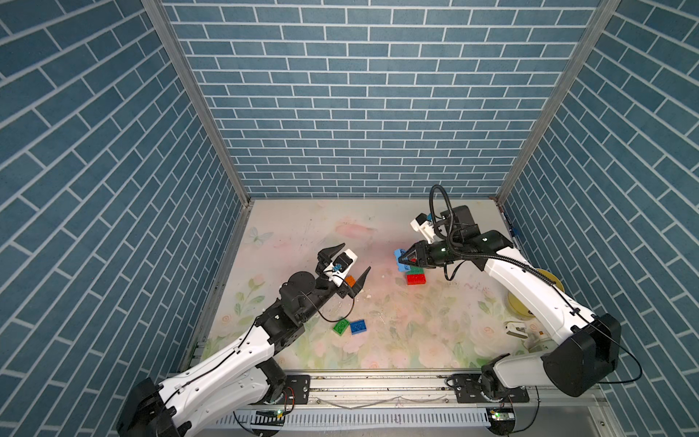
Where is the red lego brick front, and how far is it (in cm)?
(412, 279), 93.9 cm
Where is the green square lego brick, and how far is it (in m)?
(341, 325), 0.857 m
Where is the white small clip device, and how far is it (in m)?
(515, 329), 0.848 m
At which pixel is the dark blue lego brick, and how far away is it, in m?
(356, 327), 0.859 m
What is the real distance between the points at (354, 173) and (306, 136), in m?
0.257
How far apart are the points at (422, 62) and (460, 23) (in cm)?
13.2
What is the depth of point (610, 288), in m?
0.721
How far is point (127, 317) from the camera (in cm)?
63.8
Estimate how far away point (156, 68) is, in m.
0.742
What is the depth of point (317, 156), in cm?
109.8
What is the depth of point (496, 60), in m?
0.824
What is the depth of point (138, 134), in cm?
68.0
